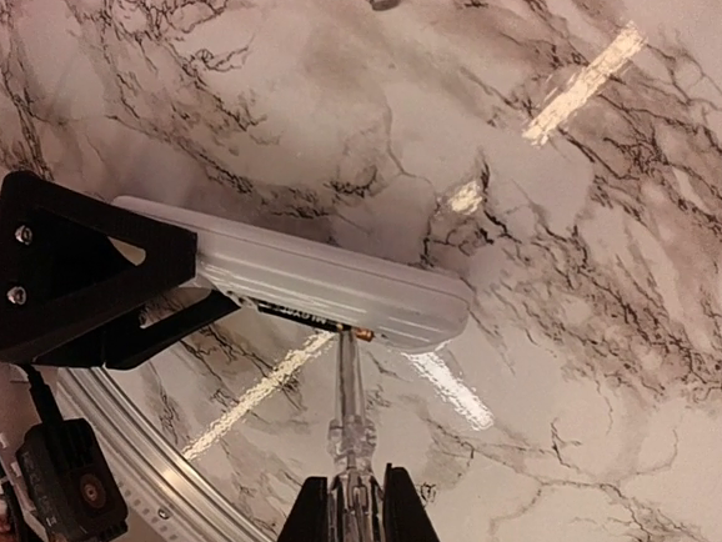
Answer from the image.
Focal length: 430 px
Q: what depth is point (320, 302) at
In centimetres, please. Use a full sentence.
A: The depth of point (320, 302) is 13.4 centimeters.
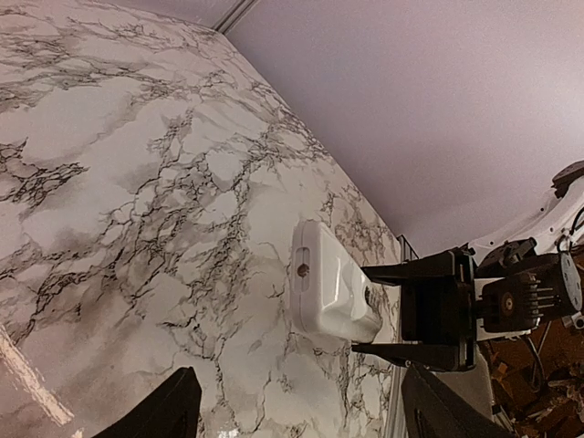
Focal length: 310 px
Q: what depth is point (66, 192) at
In centimetres, please. Use a full sentence.
A: The depth of point (66, 192) is 17.6 centimeters.
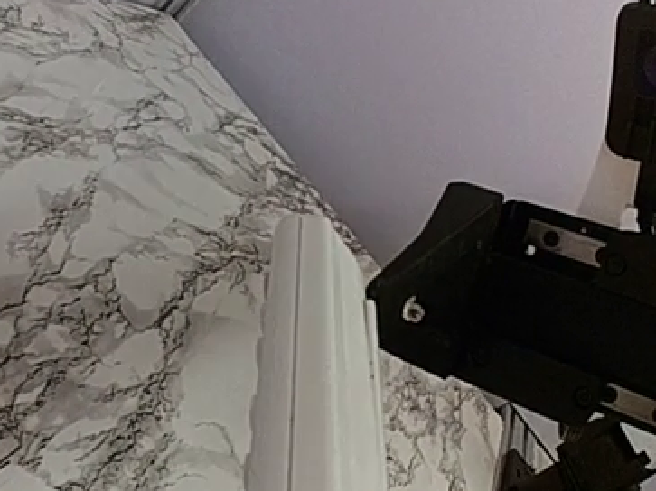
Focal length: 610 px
Q: what depth is point (575, 304) at
In centimetres, please. Use a full sentence.
A: The depth of point (575, 304) is 19.2 centimeters.
